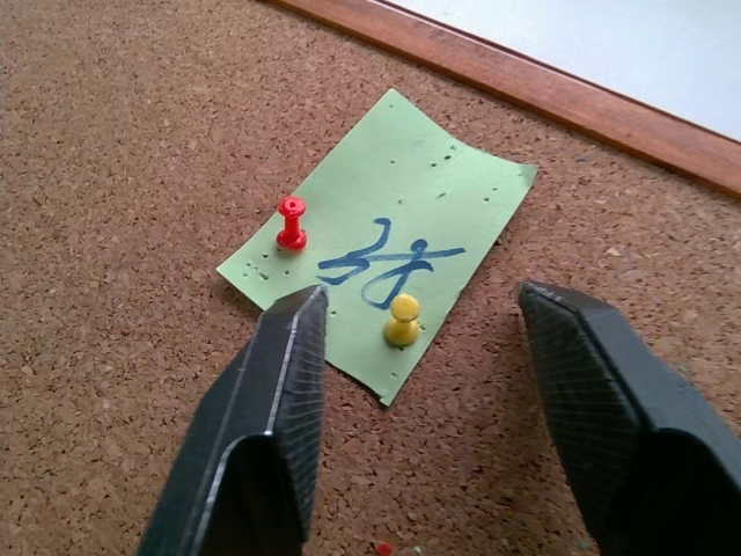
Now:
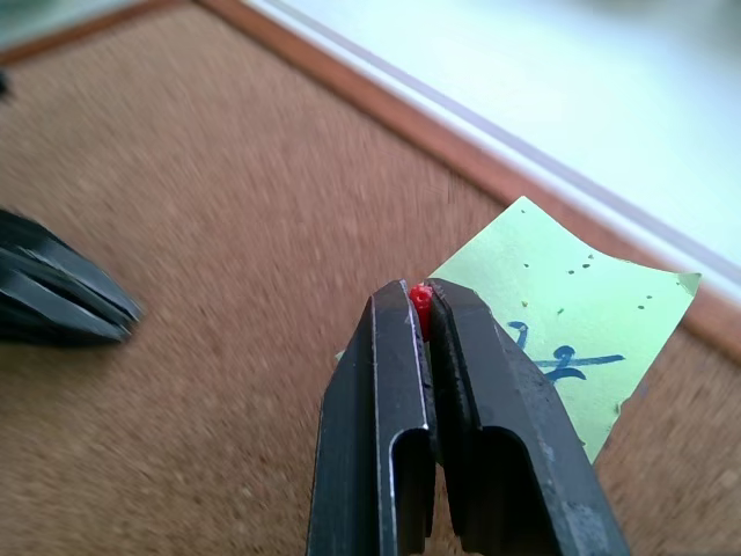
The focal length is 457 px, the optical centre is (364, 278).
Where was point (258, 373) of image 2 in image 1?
[110, 250]
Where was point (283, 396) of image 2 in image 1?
[140, 267]
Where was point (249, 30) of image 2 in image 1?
out of view
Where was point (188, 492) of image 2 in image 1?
[39, 383]
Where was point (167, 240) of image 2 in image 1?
out of view
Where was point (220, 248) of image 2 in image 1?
[53, 136]
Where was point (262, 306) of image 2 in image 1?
[108, 185]
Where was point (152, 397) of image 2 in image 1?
out of view
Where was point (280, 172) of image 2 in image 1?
[117, 50]
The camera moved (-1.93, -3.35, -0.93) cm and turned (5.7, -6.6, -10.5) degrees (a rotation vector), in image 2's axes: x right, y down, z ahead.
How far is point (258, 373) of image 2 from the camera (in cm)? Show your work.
In image 1: (110, 250)
Lens distortion: small
Without the rotation = (110, 250) rotated by (-5.7, 6.6, 10.5) degrees = (181, 257)
Parallax in y = 257 - 373 = -116 px
Pixels from centre = 257 - 278 = -21 px
Depth = (focal length * move down - pixels from centre * move ahead) / parallax = (457 * (-3.35) - (-21) * (-0.93)) / (-116) = (-1530.95 - 19.53) / (-116) = -1550.48 / (-116) = 13.4 cm
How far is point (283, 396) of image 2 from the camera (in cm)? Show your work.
In image 1: (140, 267)
Lens distortion: small
Without the rotation = (140, 267) rotated by (-5.7, 6.6, 10.5) degrees = (203, 278)
Parallax in y = 278 - 396 = -118 px
Pixels from centre = 278 - 278 = 0 px
Depth = (focal length * move down - pixels from centre * move ahead) / parallax = (457 * (-3.35) - 0 * (-0.93)) / (-118) = (-1530.95 - 0) / (-118) = -1530.95 / (-118) = 13.0 cm
